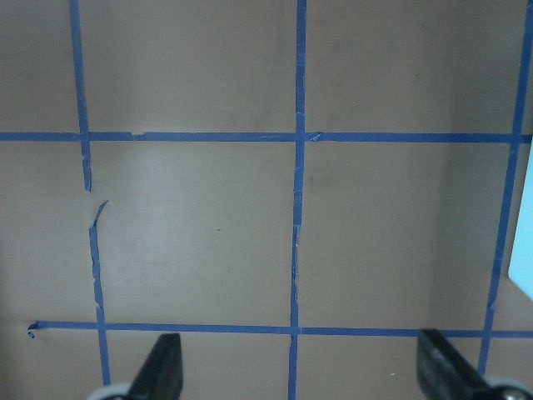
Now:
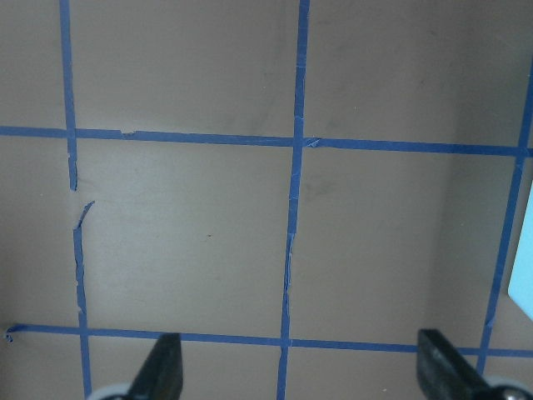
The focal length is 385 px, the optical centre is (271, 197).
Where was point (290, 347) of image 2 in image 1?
[299, 335]
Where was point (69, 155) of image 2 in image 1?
[83, 157]
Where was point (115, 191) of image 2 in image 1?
[127, 190]
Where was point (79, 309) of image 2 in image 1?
[97, 305]
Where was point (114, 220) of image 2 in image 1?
[127, 218]
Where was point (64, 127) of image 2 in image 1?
[78, 131]
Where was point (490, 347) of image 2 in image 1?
[493, 328]
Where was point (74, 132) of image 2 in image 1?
[87, 135]
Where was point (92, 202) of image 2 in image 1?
[106, 201]
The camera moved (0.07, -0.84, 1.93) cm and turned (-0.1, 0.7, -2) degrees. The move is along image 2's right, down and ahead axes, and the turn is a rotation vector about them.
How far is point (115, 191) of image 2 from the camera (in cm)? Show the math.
Same point in image 1: (127, 190)
Lens distortion: small
Corrected for the turn = (127, 190) rotated by (0.1, -0.7, 2) degrees = (122, 184)
Disparity in x = 122 - 115 = 7 px, too small to triangulate
Estimated depth: about 43.3 cm
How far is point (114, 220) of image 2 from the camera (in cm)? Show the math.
Same point in image 1: (127, 218)
Lens distortion: small
Corrected for the turn = (127, 218) rotated by (0.1, -0.7, 2) degrees = (121, 212)
Disparity in y = 212 - 220 = -8 px, too small to triangulate
Estimated depth: about 44.0 cm
